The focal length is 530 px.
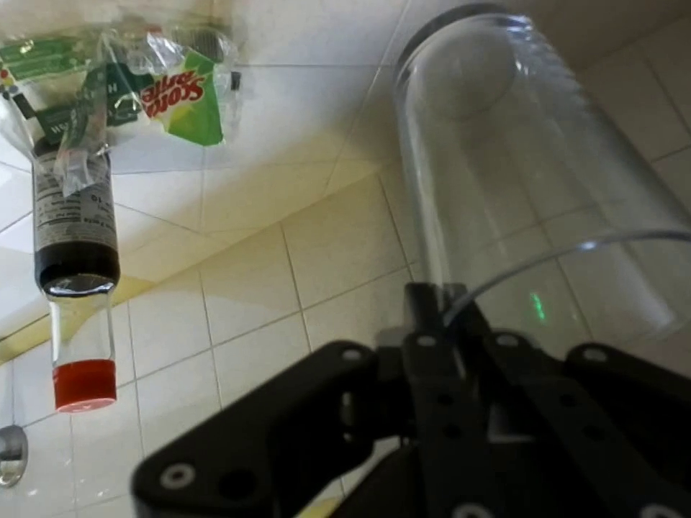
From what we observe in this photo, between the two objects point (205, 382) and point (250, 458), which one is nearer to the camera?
point (250, 458)

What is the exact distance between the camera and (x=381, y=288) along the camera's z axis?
0.443m

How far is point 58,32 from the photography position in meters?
0.263

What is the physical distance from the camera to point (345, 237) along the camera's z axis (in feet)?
1.544

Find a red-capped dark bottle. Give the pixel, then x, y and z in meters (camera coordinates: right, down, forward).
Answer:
(78, 237), at (-0.153, -0.012, 0.301)

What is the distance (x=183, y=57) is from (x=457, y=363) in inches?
9.17

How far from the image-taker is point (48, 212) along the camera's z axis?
0.304 meters

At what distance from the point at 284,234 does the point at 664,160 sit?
0.312 meters

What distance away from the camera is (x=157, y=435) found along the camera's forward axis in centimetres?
52.5

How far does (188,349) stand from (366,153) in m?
0.267

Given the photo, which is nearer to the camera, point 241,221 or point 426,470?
point 426,470

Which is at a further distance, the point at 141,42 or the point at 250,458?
the point at 141,42

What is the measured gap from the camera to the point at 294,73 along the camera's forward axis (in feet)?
1.088

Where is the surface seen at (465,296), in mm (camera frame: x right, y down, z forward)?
(35, 11, 154)

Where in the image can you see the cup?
(521, 158)

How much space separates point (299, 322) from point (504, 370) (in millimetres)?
368

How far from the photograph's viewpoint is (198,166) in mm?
396

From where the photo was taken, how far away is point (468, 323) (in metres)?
0.141

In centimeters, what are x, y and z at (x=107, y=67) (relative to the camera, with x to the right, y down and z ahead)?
(-12.1, -9.7, 26.7)
